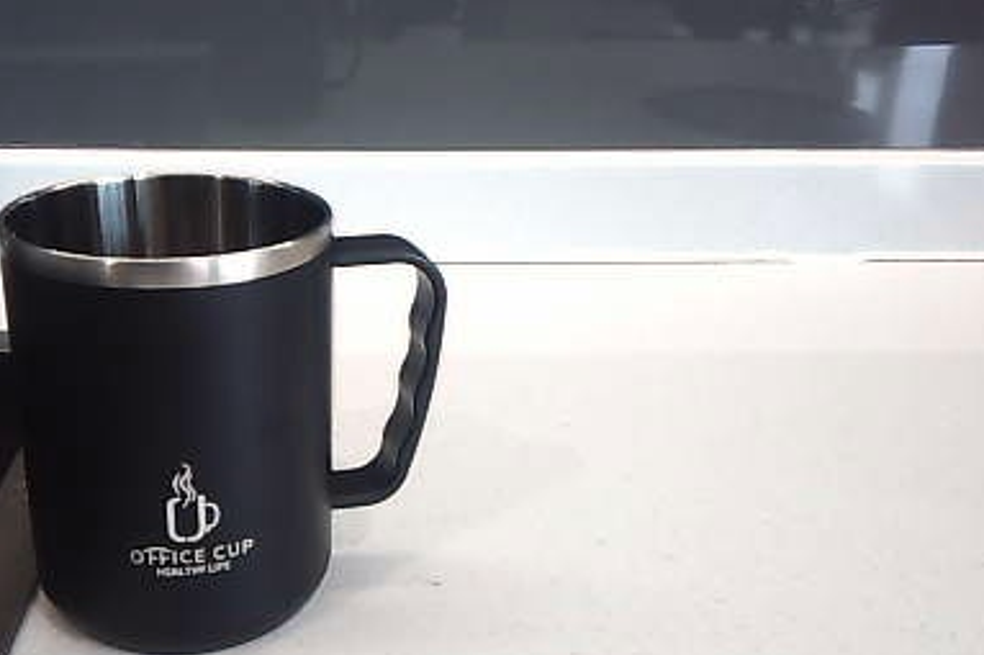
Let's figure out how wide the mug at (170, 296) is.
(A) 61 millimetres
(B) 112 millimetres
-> B
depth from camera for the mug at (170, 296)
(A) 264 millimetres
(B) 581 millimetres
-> A
